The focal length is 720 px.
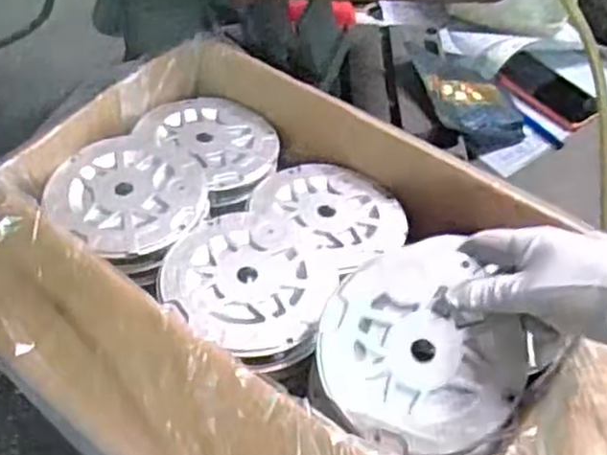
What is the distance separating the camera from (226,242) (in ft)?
1.91

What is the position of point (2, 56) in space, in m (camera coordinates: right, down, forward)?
(-0.460, -0.263, 1.070)

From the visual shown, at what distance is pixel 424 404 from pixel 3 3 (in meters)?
1.01

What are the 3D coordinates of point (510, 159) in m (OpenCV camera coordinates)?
(0.265, -0.088, 0.948)

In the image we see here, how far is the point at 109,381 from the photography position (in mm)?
520

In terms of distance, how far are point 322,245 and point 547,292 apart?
0.632 feet

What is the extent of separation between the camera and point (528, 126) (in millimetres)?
992

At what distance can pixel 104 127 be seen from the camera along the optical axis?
2.135 feet

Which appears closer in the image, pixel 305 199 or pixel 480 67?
pixel 305 199

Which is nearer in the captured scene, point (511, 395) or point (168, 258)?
point (511, 395)

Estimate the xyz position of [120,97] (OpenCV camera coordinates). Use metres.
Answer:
(-0.168, -0.120, 0.649)

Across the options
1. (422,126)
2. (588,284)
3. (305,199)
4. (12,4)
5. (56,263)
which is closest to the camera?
(588,284)

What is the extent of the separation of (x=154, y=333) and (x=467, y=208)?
284mm

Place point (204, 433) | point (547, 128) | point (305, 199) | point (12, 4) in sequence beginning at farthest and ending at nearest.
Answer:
1. point (12, 4)
2. point (547, 128)
3. point (305, 199)
4. point (204, 433)

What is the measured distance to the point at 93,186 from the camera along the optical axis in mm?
606

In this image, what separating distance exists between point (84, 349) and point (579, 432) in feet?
1.17

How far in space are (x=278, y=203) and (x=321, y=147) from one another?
9.2 cm

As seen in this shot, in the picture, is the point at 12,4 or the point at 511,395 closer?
the point at 511,395

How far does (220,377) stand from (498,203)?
272 mm

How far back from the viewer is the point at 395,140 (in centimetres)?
65.1

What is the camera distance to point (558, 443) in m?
0.48

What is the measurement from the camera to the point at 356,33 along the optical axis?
3.155 ft

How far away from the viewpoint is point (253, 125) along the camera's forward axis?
2.269ft
